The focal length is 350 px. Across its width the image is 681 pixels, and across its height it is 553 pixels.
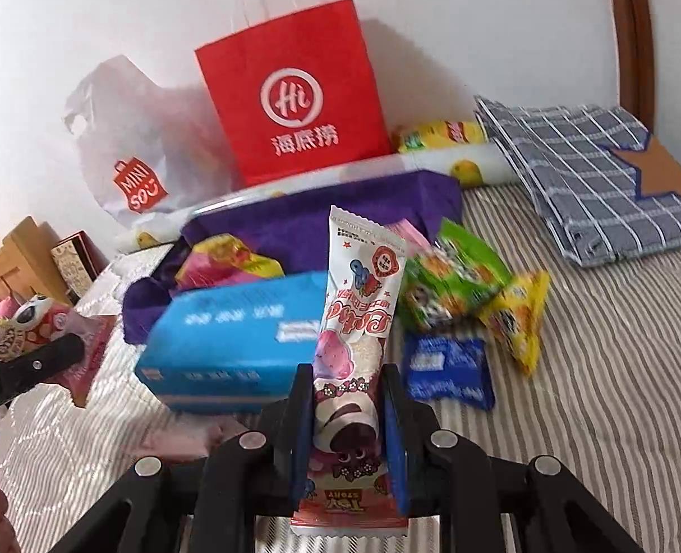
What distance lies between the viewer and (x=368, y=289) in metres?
0.12

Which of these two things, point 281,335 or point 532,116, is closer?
point 281,335

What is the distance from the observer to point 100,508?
0.05 m

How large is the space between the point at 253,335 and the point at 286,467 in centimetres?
14.0

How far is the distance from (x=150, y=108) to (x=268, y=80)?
188 millimetres

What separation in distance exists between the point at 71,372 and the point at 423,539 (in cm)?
22.4

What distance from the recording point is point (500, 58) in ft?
1.41

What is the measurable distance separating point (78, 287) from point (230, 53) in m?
0.80

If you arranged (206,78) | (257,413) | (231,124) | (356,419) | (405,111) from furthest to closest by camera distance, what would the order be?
(405,111) → (231,124) → (206,78) → (257,413) → (356,419)

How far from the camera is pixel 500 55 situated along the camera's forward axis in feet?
1.40

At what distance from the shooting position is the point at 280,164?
485 mm

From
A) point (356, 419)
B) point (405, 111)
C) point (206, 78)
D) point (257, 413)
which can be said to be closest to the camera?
point (356, 419)

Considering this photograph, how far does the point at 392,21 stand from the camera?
0.42 m

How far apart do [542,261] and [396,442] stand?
0.878 ft

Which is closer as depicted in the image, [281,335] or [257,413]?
[281,335]

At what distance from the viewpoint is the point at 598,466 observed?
0.13m

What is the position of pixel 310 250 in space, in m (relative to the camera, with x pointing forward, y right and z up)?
(0.377, -0.033, 0.028)

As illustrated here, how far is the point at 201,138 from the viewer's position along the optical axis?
496mm

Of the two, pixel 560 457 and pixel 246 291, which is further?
pixel 246 291

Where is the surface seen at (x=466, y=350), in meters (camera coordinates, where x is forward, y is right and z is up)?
(0.211, 0.082, -0.048)

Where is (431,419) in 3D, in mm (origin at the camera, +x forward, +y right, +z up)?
(87, 25, -39)

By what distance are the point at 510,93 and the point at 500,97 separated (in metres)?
0.02

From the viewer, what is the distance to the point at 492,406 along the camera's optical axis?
0.18 metres
